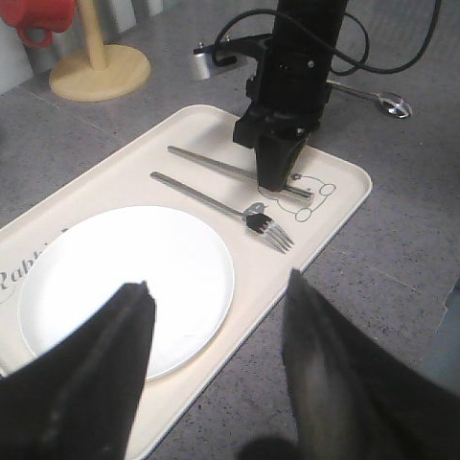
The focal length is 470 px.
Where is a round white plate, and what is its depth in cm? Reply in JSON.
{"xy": [161, 246], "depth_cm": 45.2}
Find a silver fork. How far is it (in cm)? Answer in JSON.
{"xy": [257, 220], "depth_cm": 45.4}
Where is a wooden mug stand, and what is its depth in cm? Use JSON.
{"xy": [101, 72], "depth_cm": 69.4}
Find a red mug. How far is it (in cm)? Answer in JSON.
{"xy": [50, 16], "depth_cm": 58.2}
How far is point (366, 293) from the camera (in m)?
0.409
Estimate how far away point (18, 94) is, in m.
0.682
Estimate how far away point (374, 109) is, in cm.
60.3
